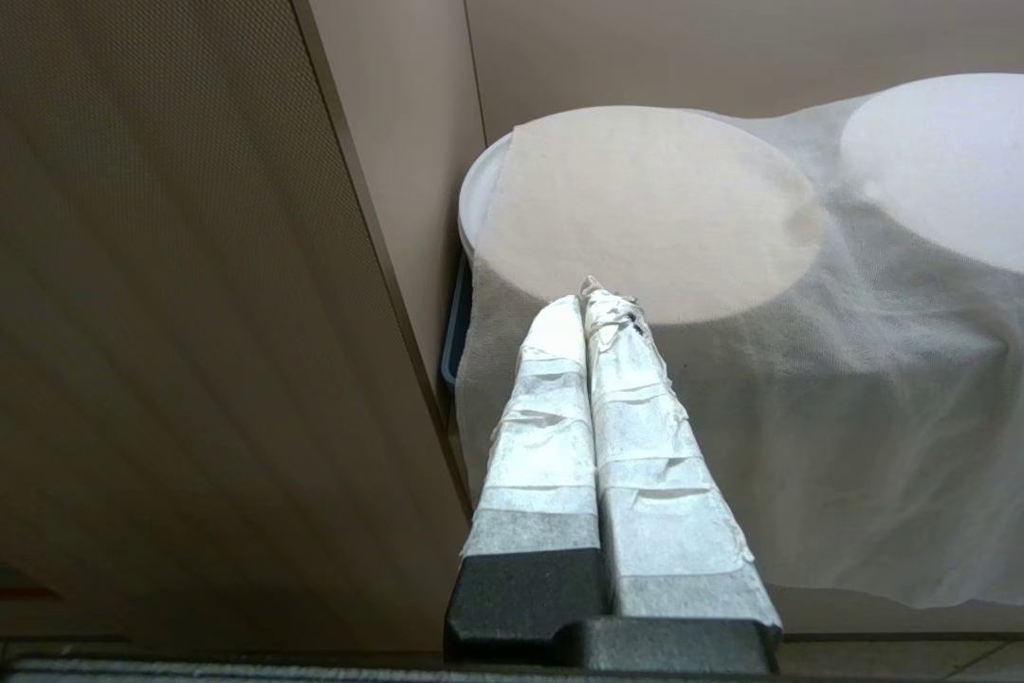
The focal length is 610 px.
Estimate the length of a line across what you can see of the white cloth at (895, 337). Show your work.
Actual span ~ 37.4 cm
Edges: (895, 130), (895, 599)
Apparent span = 599 - 130 = 469 px
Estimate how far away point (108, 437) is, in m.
0.379
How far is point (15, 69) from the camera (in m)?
0.212
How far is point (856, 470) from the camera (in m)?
0.395
